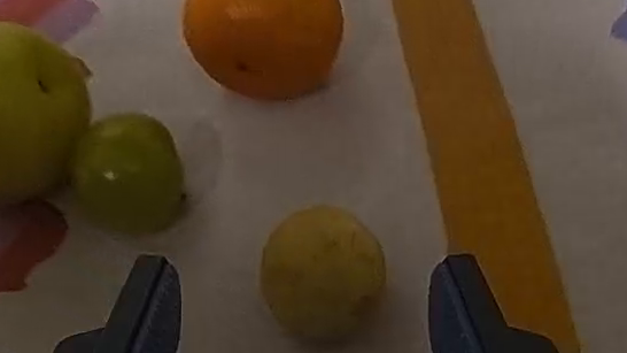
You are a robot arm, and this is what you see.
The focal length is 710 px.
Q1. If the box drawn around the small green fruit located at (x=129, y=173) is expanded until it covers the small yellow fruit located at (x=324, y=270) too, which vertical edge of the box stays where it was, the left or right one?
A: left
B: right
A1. A: left

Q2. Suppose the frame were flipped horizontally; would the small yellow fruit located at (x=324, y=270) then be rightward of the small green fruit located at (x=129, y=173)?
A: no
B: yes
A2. A: no

